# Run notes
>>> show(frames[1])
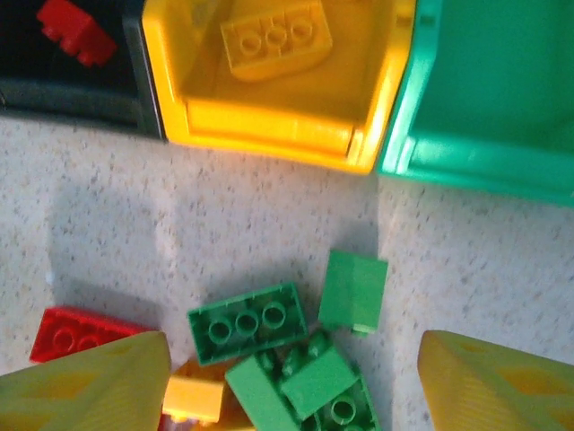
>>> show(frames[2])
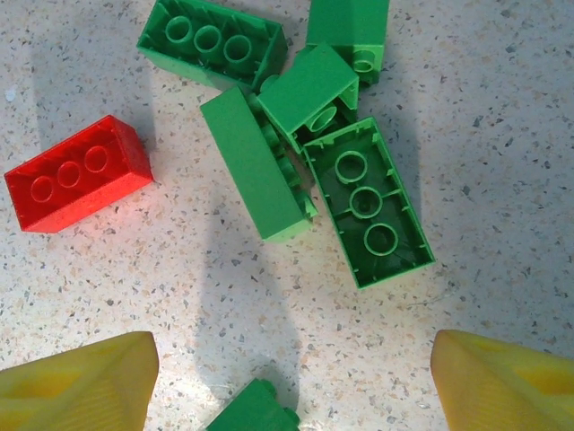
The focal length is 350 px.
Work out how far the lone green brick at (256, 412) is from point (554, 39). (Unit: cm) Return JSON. {"estimate_cm": 20.8}
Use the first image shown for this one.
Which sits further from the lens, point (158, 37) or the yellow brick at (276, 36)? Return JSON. {"estimate": "yellow brick at (276, 36)"}
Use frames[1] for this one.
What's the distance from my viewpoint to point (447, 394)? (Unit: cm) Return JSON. {"estimate_cm": 7.8}
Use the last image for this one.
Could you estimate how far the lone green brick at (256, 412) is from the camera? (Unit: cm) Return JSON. {"estimate_cm": 14.5}
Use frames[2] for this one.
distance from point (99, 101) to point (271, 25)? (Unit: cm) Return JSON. {"estimate_cm": 10.7}
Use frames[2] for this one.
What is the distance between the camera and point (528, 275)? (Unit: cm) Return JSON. {"estimate_cm": 14.7}
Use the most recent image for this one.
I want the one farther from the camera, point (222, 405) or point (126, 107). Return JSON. {"estimate": "point (126, 107)"}
